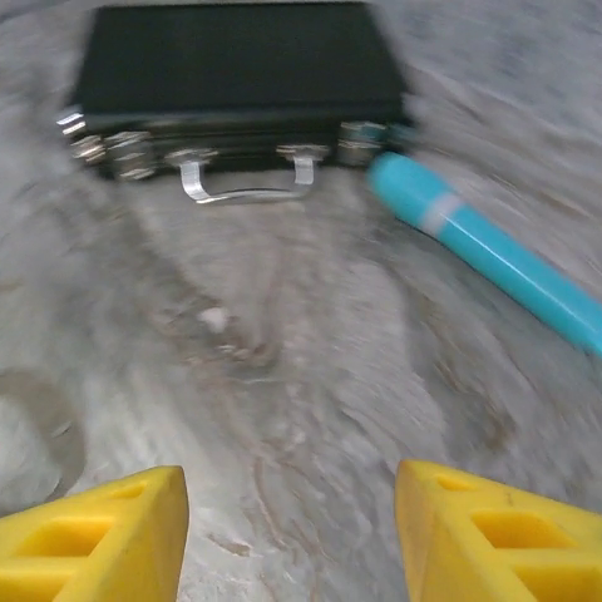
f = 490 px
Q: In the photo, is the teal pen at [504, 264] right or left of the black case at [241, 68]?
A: Right.
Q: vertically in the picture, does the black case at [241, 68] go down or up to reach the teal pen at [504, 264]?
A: Down.
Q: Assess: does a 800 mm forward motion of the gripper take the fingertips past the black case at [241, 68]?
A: Yes.
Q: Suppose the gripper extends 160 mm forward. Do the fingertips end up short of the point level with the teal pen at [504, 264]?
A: Yes.
